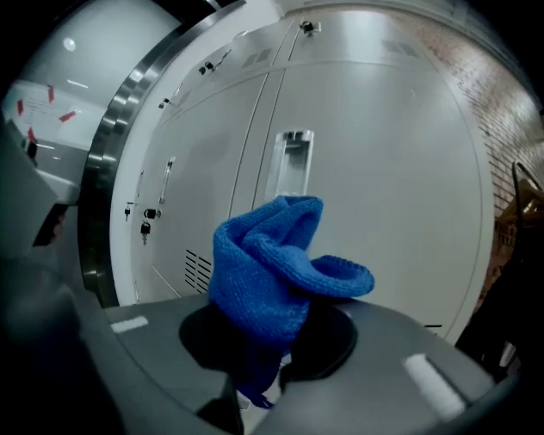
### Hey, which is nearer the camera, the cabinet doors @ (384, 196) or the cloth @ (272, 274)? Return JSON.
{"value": "cloth"}

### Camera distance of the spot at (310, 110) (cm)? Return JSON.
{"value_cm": 12.1}

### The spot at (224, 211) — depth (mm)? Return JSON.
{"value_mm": 159}

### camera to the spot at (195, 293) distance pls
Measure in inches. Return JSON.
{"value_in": 6.9}

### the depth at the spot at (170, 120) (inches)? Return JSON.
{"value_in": 12.1}

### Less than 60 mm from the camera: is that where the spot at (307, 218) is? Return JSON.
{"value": false}

